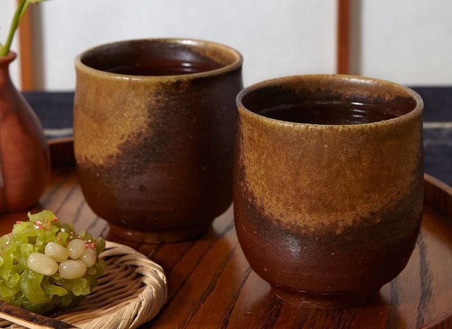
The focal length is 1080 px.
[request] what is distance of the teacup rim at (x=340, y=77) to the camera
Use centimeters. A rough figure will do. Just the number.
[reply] 49
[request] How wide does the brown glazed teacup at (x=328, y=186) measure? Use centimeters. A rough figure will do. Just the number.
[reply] 8
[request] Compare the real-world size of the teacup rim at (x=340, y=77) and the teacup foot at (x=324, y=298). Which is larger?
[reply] teacup rim
